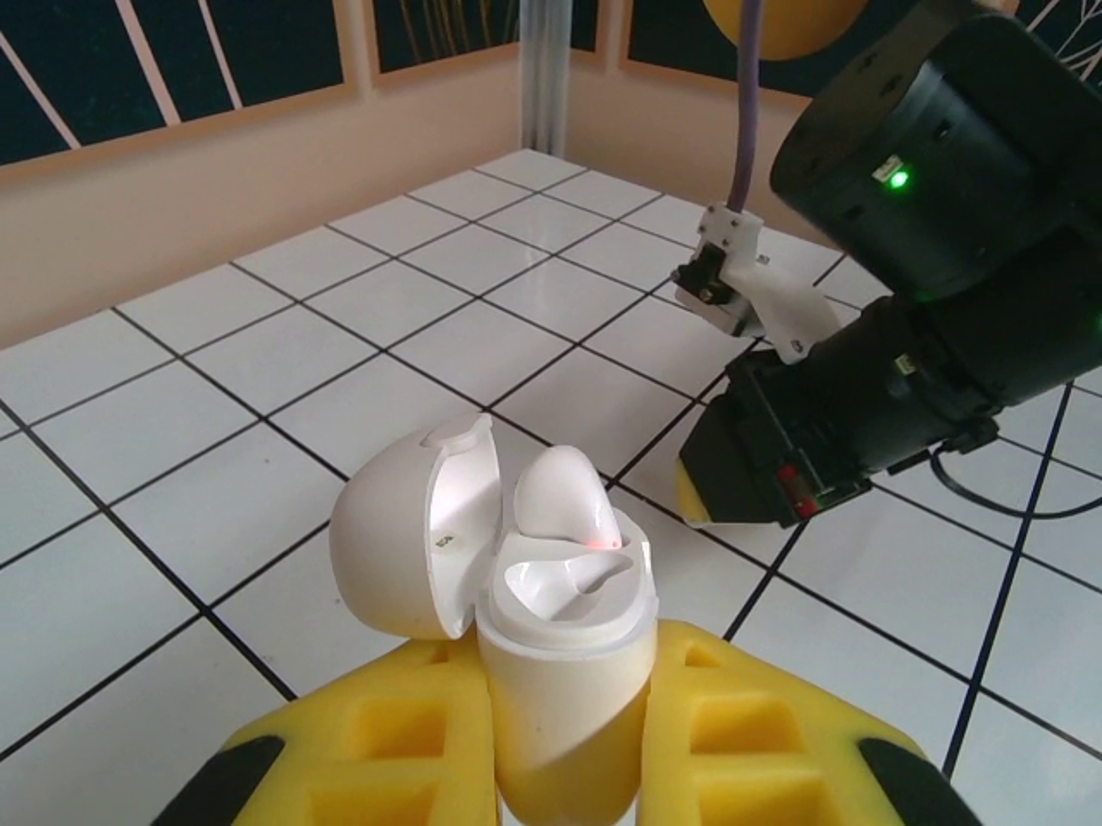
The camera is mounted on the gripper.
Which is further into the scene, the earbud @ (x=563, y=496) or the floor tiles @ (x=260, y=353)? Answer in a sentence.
Comparing how far the earbud @ (x=563, y=496) and the floor tiles @ (x=260, y=353) are from the camera, the farther is the floor tiles.
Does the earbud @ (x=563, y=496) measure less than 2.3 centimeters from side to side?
yep
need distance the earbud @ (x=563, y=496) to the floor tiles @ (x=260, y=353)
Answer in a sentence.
The distance of the earbud @ (x=563, y=496) from the floor tiles @ (x=260, y=353) is about 44.4 centimeters.
